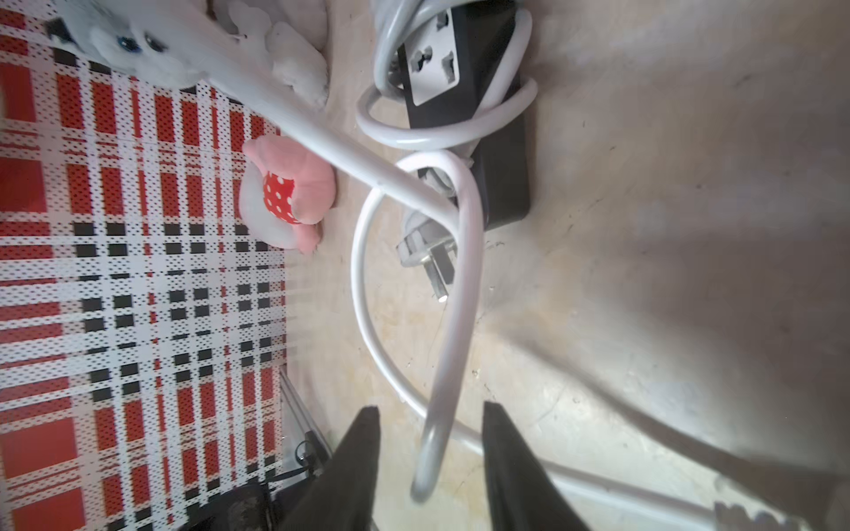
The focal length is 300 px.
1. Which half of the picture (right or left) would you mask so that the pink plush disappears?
Left
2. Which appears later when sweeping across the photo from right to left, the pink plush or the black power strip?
The pink plush
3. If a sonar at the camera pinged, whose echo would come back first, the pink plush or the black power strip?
The black power strip
